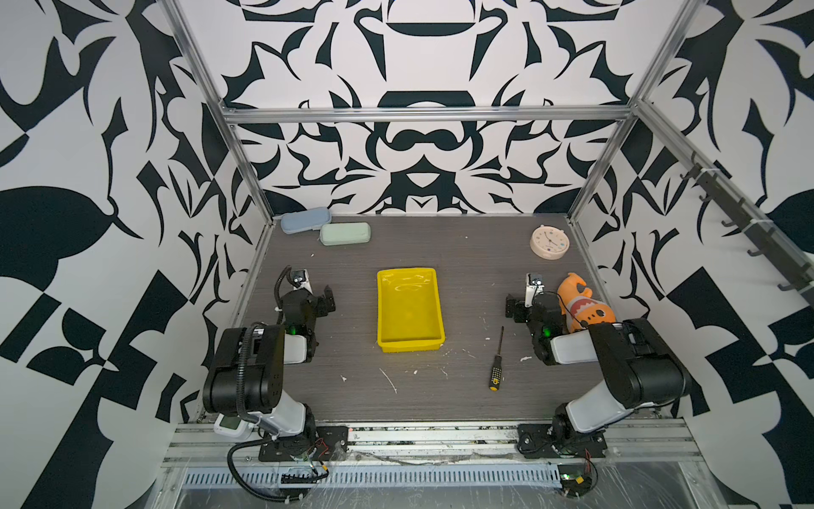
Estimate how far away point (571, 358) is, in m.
0.649
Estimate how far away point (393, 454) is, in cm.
74.4
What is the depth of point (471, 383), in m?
0.850
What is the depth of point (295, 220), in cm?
119.1
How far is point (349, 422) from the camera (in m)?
0.793
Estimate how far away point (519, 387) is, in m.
0.848
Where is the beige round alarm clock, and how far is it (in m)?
(548, 242), 1.122 m
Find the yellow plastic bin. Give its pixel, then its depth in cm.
(410, 318), 97.2 cm
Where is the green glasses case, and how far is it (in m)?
(349, 232), 1.145 m
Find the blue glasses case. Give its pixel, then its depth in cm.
(291, 223), 118.1 cm
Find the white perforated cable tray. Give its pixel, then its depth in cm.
(451, 474), 71.8 cm
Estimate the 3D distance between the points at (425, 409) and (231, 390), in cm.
50.4
